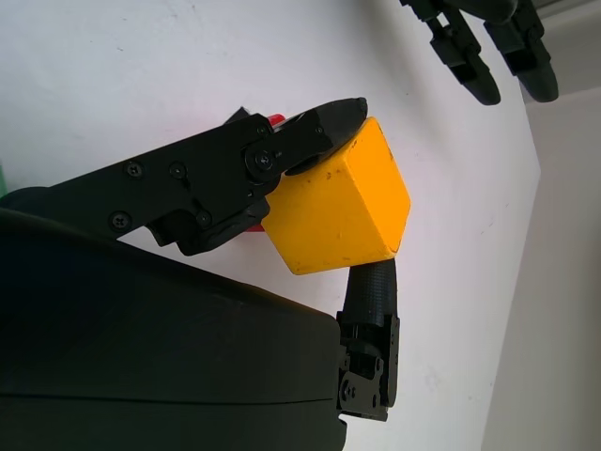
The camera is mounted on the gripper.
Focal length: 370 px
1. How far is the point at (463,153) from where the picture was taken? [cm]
50.5
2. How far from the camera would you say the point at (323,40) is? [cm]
28.7
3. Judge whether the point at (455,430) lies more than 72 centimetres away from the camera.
no
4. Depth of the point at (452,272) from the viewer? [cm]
47.5
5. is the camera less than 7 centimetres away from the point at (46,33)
no
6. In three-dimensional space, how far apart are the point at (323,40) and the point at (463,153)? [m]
0.300
